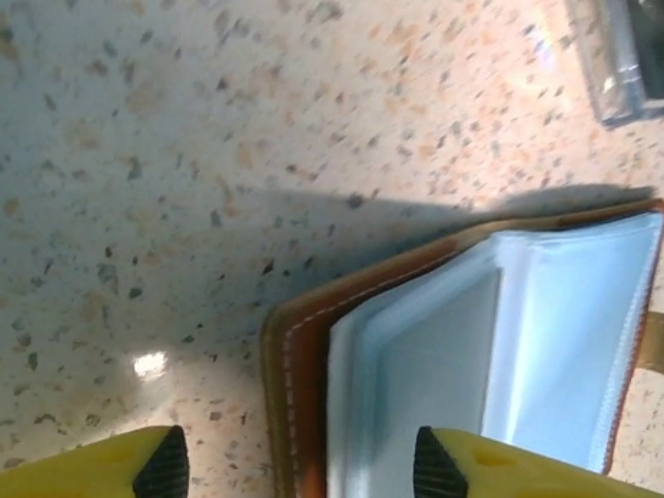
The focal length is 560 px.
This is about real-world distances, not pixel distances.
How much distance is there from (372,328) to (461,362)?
38mm

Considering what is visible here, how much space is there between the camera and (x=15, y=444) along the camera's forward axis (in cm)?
8.8

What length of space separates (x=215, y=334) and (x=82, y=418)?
1.08 inches

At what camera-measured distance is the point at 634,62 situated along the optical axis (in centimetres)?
14.2

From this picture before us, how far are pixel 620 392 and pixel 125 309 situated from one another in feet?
0.559

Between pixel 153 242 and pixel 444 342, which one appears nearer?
pixel 153 242

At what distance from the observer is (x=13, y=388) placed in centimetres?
8.6

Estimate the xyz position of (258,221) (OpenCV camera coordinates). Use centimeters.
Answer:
(-1.4, -0.5, 10.4)

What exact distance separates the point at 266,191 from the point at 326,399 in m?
0.040

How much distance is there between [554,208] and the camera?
0.156 metres

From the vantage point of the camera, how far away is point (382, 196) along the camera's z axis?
12.0cm

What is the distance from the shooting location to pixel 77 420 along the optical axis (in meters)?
0.094

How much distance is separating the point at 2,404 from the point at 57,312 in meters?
0.017

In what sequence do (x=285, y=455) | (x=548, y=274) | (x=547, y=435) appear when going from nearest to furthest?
(x=285, y=455) < (x=548, y=274) < (x=547, y=435)

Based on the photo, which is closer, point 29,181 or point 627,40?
point 29,181

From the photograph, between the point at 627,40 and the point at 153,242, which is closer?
the point at 153,242

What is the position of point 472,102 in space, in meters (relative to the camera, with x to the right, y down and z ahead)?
(0.032, -0.033, 0.128)

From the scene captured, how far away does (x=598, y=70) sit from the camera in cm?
14.8

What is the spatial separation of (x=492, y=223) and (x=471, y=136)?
23 mm

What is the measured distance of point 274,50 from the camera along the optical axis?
0.096m

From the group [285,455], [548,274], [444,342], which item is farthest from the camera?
[548,274]

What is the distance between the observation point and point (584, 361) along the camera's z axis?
0.567 feet

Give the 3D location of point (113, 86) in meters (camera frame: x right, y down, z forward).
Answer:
(-0.033, -0.025, 0.083)
